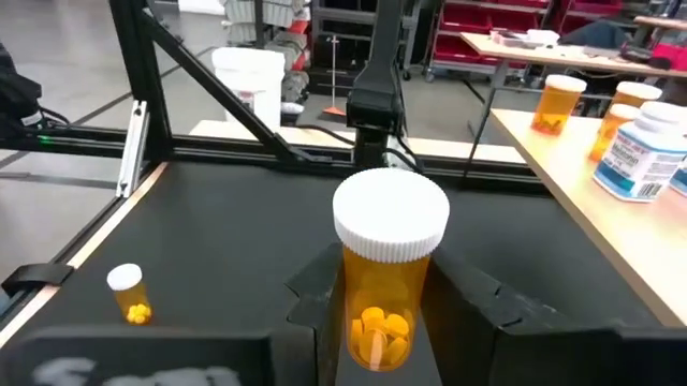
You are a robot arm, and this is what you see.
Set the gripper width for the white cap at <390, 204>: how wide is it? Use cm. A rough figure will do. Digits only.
3
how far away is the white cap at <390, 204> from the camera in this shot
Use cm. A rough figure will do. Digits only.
8
